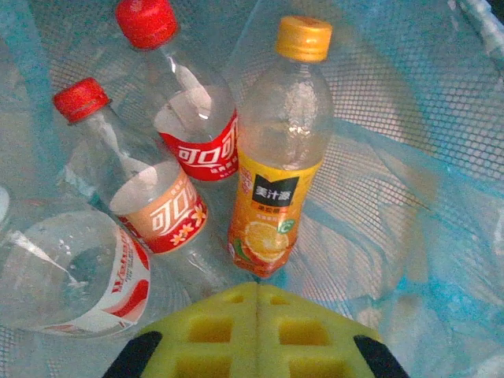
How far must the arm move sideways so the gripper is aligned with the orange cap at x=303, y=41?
From here, 2.4 cm right.
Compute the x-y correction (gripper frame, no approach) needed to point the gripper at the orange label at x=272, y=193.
Move 1.1 cm right and 2.9 cm down.
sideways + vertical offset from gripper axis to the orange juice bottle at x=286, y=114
Shift 1.7 cm right and 2.8 cm up.
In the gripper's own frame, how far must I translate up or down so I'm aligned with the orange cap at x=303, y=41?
Shift 6.9 cm up.
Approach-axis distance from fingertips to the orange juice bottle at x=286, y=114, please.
It's 11.9 cm.
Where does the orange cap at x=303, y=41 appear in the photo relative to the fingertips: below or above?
The orange cap at x=303, y=41 appears above the fingertips in the photo.
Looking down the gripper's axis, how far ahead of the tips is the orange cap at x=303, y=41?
11.6 cm forward.
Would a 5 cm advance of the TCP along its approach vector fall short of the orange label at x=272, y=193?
Yep.
